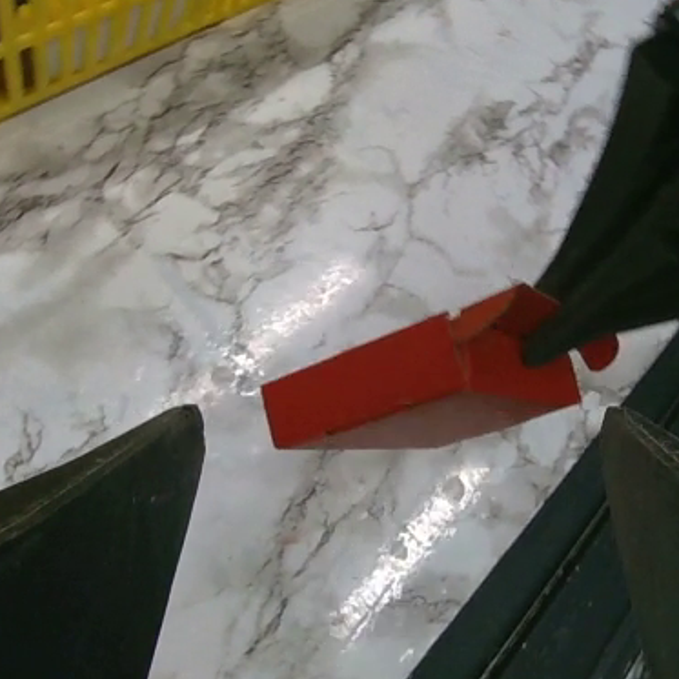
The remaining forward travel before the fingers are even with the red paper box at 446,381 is 5.3 cm.
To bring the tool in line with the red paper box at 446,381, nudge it right.
